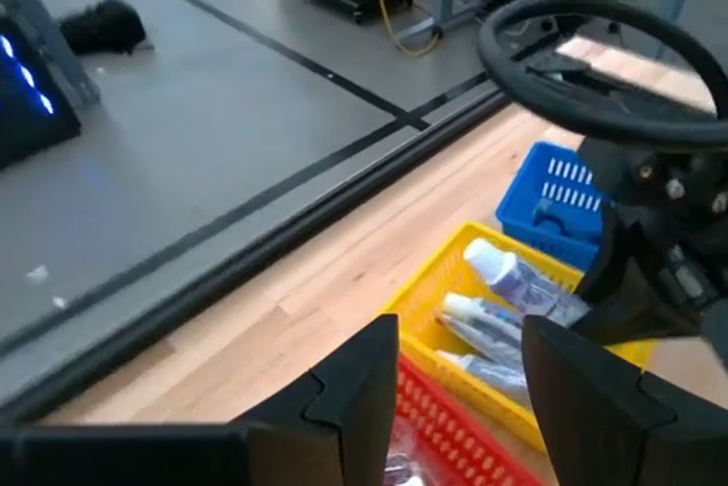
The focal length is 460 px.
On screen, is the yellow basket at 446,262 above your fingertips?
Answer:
Yes.
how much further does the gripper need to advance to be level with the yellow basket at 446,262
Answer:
About 22.7 cm.
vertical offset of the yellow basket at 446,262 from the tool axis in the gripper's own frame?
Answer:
Down 6.5 cm.
